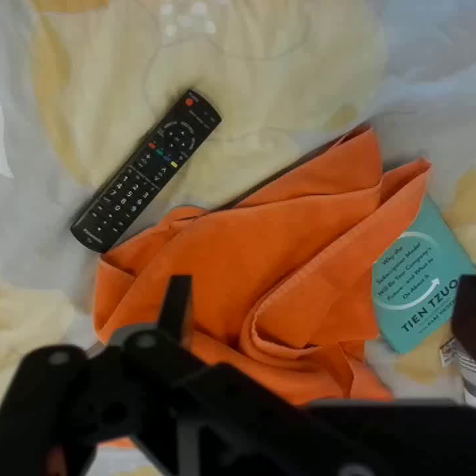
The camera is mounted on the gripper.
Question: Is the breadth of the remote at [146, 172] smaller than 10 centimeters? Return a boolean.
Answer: true

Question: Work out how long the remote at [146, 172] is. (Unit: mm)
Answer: Probably 211 millimeters.

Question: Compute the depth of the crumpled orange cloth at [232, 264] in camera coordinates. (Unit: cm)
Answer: I'd estimate 56.5 centimeters.

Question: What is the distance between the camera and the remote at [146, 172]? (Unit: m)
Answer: That's 0.529 meters.

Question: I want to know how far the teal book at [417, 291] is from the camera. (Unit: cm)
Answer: It's about 65.2 centimeters away.

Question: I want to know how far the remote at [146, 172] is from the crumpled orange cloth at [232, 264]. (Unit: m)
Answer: Roughly 0.143 meters in a straight line.

